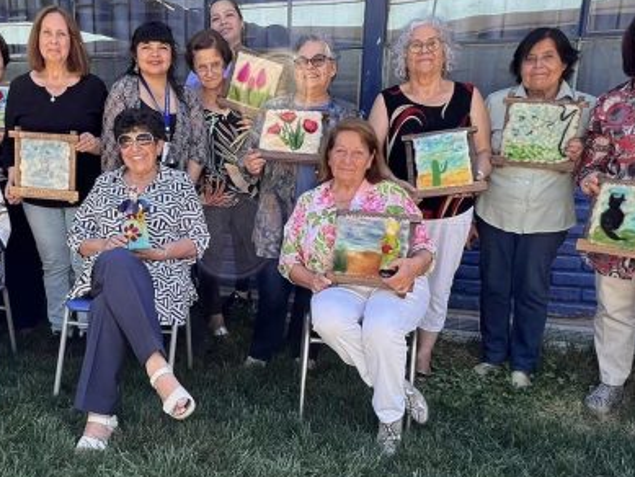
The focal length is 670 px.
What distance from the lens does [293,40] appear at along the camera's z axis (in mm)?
5325

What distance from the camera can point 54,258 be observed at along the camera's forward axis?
158 inches

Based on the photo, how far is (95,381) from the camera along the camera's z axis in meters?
3.09

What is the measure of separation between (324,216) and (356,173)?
27 centimetres

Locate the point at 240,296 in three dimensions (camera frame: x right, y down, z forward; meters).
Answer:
(-0.63, 0.46, 5.19)

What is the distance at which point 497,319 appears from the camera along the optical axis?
4246 mm

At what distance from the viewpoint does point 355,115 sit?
3.74m

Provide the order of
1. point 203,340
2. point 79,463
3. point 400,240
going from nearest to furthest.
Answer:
point 79,463, point 400,240, point 203,340

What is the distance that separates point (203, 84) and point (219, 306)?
155cm

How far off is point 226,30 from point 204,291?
173 centimetres

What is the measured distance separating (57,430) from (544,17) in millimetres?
4146

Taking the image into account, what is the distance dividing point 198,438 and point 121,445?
0.37m

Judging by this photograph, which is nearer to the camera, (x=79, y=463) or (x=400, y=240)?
(x=79, y=463)

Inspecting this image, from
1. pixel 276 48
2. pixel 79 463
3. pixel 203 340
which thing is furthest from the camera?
pixel 276 48

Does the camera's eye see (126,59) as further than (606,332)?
Yes

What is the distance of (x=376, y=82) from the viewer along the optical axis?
16.7ft

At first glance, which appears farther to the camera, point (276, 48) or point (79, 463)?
point (276, 48)

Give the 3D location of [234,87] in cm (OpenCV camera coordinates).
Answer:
(-49, -84, 377)

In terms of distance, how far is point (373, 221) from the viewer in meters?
3.31

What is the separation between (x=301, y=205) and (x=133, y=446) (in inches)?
58.4

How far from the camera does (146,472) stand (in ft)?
9.12

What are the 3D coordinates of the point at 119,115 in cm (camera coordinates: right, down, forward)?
(-109, -67, 355)

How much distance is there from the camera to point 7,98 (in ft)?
12.9
